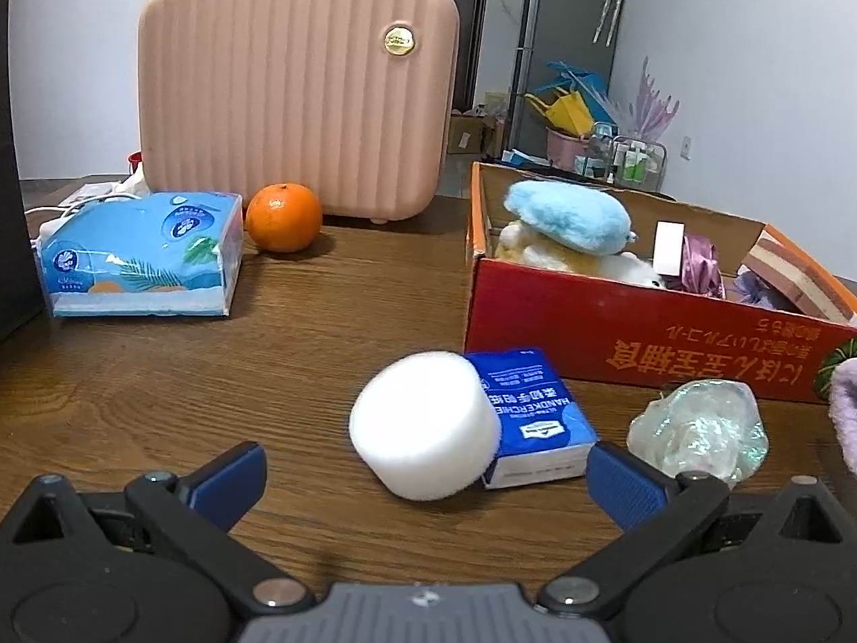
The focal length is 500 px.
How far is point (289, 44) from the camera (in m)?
0.373
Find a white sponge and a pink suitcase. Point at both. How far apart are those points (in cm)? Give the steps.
White sponge: at (425, 426), depth ~ 19.4 cm
Pink suitcase: at (313, 74), depth ~ 38.8 cm
Difference in the image plane ~ 27.1 cm
Depth difference = 38.8 - 19.4 = 19.4 cm
Total distance = sqrt(difference in the image plane**2 + depth difference**2) = sqrt(27.1**2 + 19.4**2) = 33.3 cm
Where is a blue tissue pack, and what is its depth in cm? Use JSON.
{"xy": [548, 438], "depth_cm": 21.5}
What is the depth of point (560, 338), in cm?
28.0
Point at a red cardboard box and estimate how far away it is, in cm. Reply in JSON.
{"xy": [597, 329], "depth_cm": 27.5}
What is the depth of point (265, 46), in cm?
37.3
